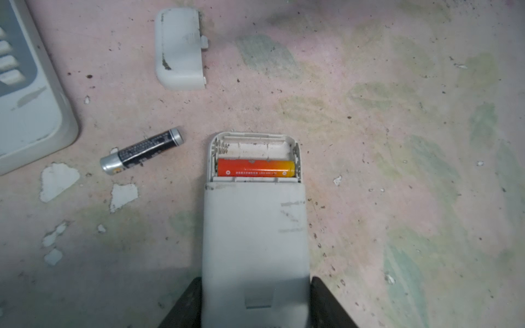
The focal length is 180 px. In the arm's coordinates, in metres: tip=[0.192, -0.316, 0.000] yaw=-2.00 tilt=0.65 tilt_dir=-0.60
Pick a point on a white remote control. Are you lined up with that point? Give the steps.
White remote control: pixel (254, 241)
Where the gripper would land if lowered vertically: (253, 285)
Gap right in the picture ≈ -0.001 m
Gap up in the picture ≈ 0.022 m
Picture right, in the arm's axes = (cos(yaw), sin(yaw)) = (cos(-2.00), sin(-2.00)) = (-0.416, -0.909)
Picture up, in the arm's axes = (-sin(yaw), cos(yaw)) = (0.909, -0.416)
Move = gap right × picture right + gap up × picture up = -0.001 × (-0.416, -0.909) + 0.022 × (0.909, -0.416) = (0.020, -0.008) m
Goal = tip + move = (0.192, -0.316) + (0.020, -0.008) = (0.212, -0.324) m
Length of the move = √(0.020² + (-0.008)²) = 0.022 m
Lined up (within 0.02 m)? 0.022 ≥ 0.02, so no
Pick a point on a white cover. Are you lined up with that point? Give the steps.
White cover: pixel (180, 48)
Where the gripper would land if lowered vertically: (253, 285)
Gap right in the picture ≈ -0.044 m
Gap up in the picture ≈ 0.124 m
Picture right, in the arm's axes = (cos(yaw), sin(yaw)) = (cos(-2.00), sin(-2.00)) = (-0.416, -0.909)
Picture up, in the arm's axes = (-sin(yaw), cos(yaw)) = (0.909, -0.416)
Move = gap right × picture right + gap up × picture up = -0.044 × (-0.416, -0.909) + 0.124 × (0.909, -0.416) = (0.131, -0.012) m
Goal = tip + move = (0.192, -0.316) + (0.131, -0.012) = (0.323, -0.328) m
Length of the move = √(0.131² + (-0.012)²) = 0.132 m
Lined up (within 0.02 m)? 0.132 ≥ 0.02, so no
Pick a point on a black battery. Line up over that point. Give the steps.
Black battery: pixel (141, 150)
Where the gripper would land if lowered vertically: (253, 285)
Gap right in the picture ≈ -0.063 m
Gap up in the picture ≈ 0.067 m
Picture right, in the arm's axes = (cos(yaw), sin(yaw)) = (cos(-2.00), sin(-2.00)) = (-0.416, -0.909)
Picture up, in the arm's axes = (-sin(yaw), cos(yaw)) = (0.909, -0.416)
Move = gap right × picture right + gap up × picture up = -0.063 × (-0.416, -0.909) + 0.067 × (0.909, -0.416) = (0.087, 0.029) m
Goal = tip + move = (0.192, -0.316) + (0.087, 0.029) = (0.279, -0.287) m
Length of the move = √(0.087² + 0.029²) = 0.092 m
Lined up before moving (within 0.02 m)? 0.092 ≥ 0.02, so no
